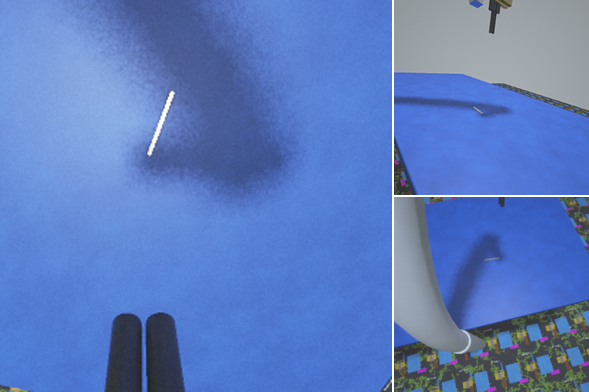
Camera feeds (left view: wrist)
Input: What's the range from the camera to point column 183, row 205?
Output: 40.3 cm
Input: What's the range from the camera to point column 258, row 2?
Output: 34.6 cm
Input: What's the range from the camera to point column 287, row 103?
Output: 38.2 cm
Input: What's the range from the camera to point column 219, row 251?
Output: 43.0 cm
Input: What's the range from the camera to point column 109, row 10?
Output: 32.6 cm
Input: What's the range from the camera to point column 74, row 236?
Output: 39.6 cm
